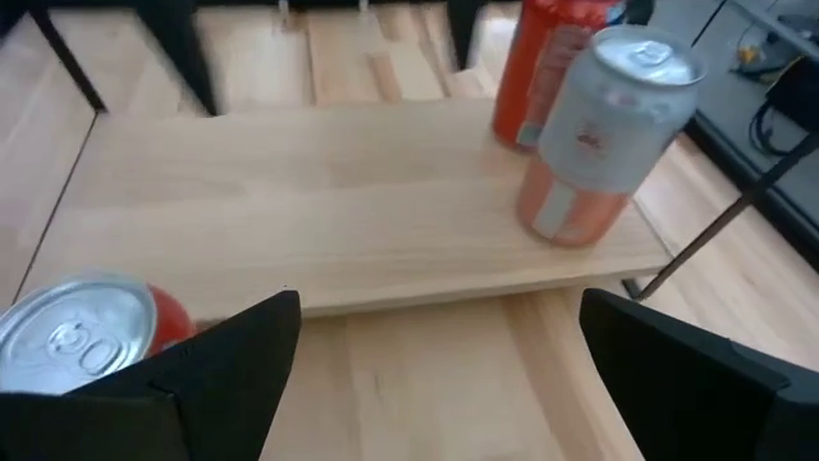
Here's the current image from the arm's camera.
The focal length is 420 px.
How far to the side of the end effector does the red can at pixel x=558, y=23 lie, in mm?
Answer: 84 mm right
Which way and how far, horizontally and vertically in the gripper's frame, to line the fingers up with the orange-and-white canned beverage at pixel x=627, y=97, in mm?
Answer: 96 mm right, 47 mm up
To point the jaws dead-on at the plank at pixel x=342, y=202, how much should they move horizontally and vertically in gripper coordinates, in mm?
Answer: 57 mm left, 28 mm down
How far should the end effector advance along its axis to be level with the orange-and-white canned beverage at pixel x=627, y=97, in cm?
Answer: 11.3 cm
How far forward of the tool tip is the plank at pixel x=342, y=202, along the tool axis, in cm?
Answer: 19.1 cm
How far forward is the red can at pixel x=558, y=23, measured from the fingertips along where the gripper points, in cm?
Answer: 19.3 cm
